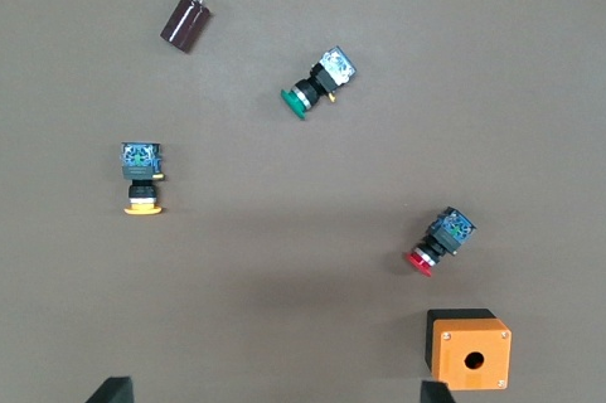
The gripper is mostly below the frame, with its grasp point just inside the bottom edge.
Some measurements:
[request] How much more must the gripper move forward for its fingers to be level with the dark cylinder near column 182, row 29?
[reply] 0.362 meters
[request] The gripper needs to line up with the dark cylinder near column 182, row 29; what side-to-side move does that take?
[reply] left: 0.120 meters
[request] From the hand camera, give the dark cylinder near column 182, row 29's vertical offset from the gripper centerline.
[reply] up: 0.208 meters
